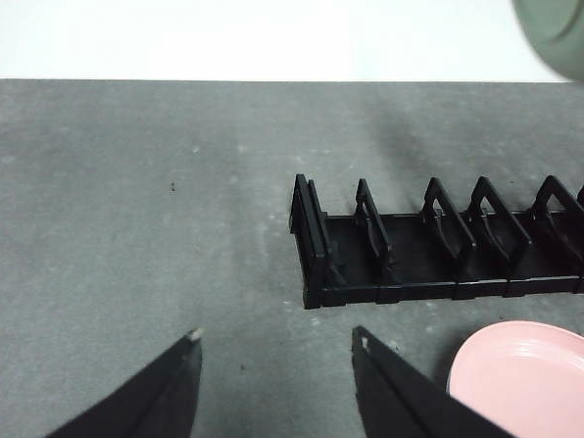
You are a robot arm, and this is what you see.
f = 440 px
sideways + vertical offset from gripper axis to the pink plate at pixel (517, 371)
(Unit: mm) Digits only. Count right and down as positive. (216, 187)
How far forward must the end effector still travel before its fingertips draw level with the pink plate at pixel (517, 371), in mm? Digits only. 232
